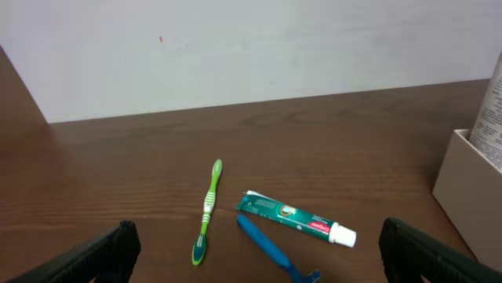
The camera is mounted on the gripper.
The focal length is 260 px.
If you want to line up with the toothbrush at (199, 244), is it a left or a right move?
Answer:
Left.
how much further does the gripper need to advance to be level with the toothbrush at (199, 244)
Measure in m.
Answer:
0.128 metres.
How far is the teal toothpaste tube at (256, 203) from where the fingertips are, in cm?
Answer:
22.5 centimetres.
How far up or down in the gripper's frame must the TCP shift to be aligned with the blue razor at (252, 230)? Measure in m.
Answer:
0.139 metres down.
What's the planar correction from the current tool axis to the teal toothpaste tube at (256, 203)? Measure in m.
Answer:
0.005 metres right; 0.136 metres down.
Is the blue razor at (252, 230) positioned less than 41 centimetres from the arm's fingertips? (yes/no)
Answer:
Yes.
